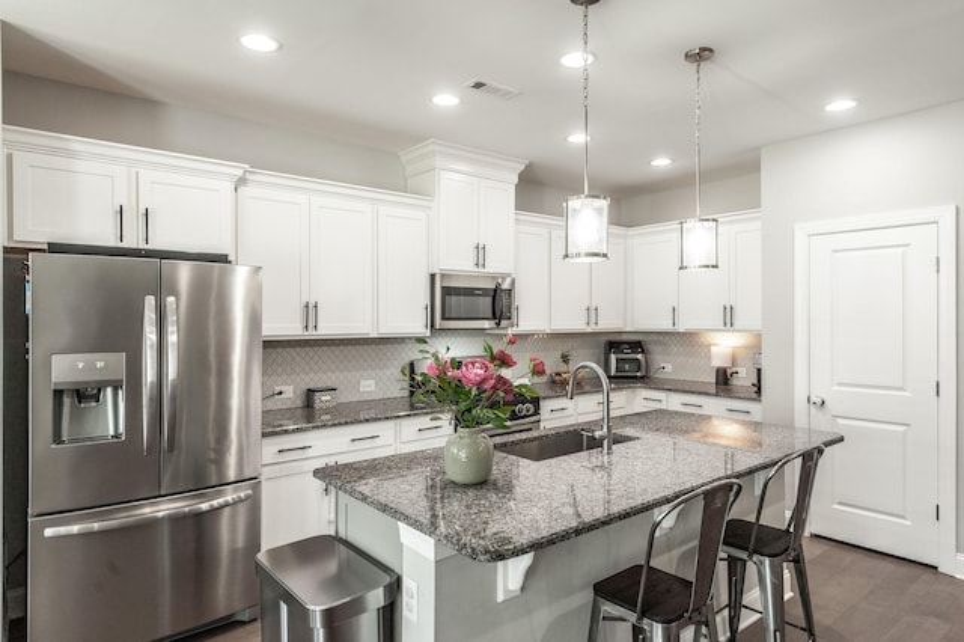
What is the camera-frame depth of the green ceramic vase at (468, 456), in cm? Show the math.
Edge pixels: (468, 429), (468, 485)
Real size across the view ≈ 18.9 cm
Size in the image = 485 − 429 = 56 px
Focal length ≈ 580 px
Depth = focal length × real size / size in the image = 580 × 18.9 / 56 = 195.8 cm
